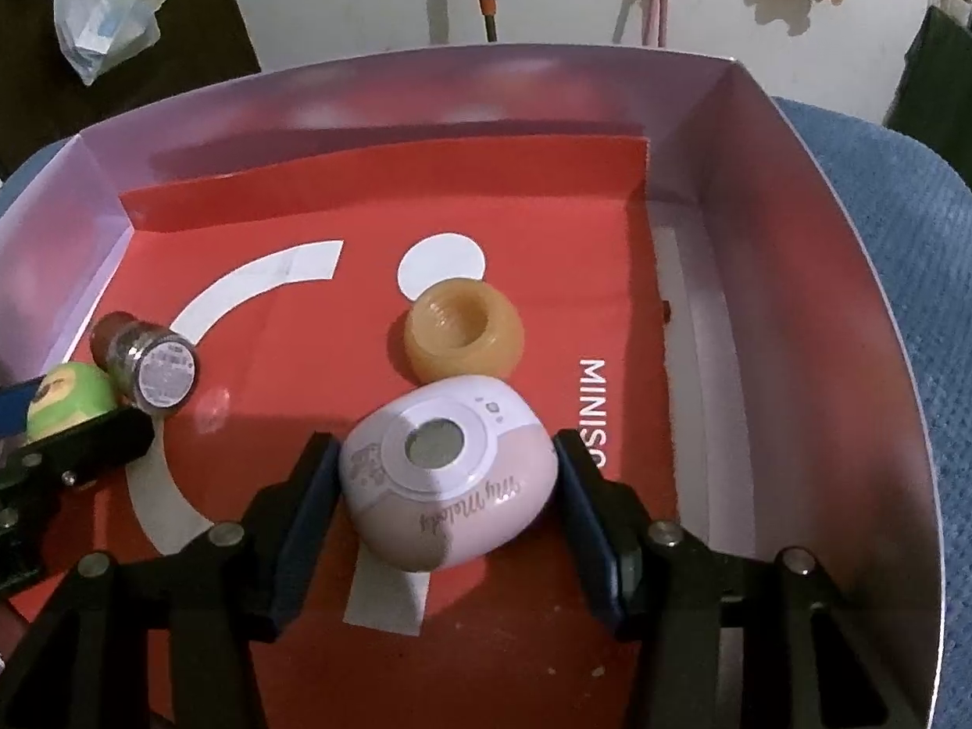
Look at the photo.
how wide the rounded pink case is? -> 1.9 inches.
